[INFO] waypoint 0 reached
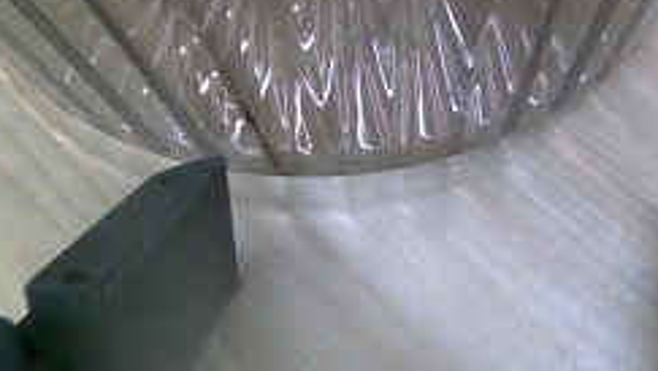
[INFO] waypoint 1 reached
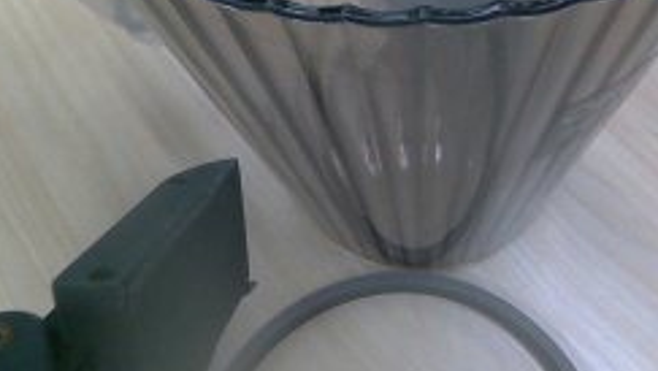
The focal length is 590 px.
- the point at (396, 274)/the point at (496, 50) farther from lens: The point at (396, 274)
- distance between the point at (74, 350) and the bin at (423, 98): 8 centimeters
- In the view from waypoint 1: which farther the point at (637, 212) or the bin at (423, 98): The point at (637, 212)
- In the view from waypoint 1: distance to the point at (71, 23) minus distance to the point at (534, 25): 34 centimeters
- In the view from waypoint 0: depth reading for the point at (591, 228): 10 centimeters
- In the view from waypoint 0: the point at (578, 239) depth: 10 centimeters
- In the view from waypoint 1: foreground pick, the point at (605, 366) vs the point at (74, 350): The point at (74, 350)
